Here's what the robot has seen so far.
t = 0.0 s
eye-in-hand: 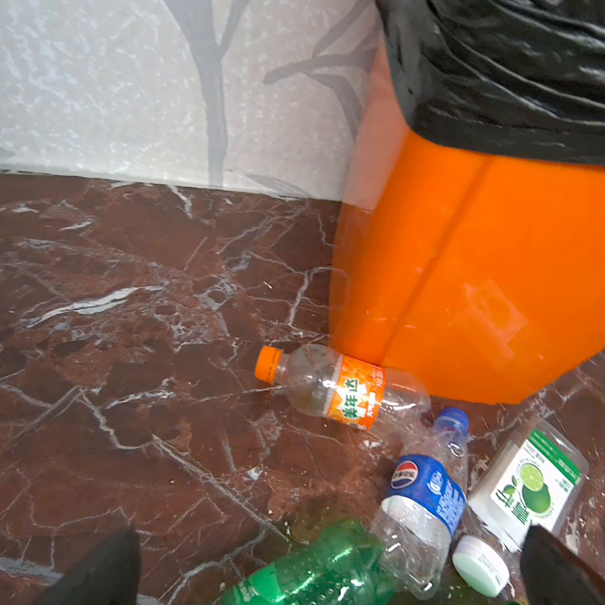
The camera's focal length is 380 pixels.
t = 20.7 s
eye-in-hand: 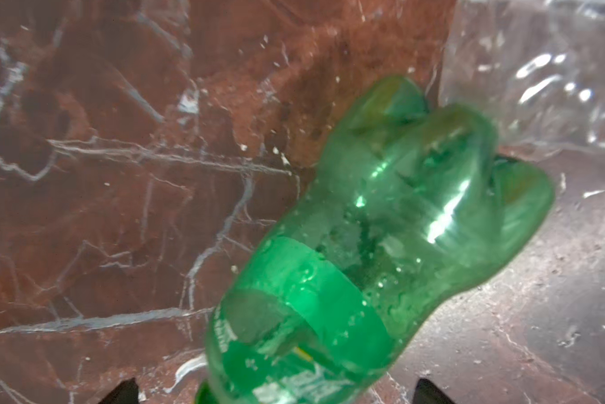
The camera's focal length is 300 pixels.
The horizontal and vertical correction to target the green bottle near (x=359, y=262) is two centimetres to the right and four centimetres up.
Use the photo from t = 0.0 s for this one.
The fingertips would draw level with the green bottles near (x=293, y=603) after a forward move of eight centimetres.
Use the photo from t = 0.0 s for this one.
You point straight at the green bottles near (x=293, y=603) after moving two centimetres to the left and sixteen centimetres down.
